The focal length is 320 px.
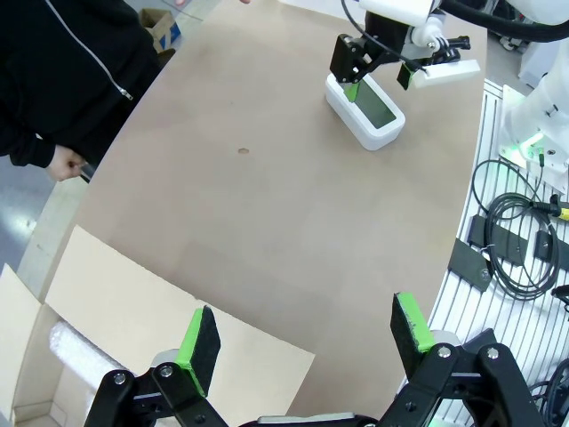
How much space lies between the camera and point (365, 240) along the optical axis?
17.74 inches

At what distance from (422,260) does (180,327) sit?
341mm

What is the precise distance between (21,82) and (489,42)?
2417mm

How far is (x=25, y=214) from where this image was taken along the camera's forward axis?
1.503m

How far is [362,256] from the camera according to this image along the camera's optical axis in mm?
445

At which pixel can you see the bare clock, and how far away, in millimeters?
(369, 107), 457 millimeters

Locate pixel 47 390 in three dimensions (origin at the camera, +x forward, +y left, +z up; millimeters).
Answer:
(379, 401, -294)

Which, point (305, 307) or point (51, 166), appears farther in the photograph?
point (51, 166)

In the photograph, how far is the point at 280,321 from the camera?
16.80 inches

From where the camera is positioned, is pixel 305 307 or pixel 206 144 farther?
pixel 206 144

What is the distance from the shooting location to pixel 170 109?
533 mm

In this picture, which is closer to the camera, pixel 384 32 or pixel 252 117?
pixel 384 32

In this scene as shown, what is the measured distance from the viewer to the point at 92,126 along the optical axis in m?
0.571

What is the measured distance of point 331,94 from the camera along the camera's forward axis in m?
0.486

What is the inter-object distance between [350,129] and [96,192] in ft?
1.466

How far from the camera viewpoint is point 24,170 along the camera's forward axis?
159.4 cm

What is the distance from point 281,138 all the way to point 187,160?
15.7 cm

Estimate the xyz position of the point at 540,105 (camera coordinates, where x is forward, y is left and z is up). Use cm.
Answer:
(50.5, -55.5, 24.2)
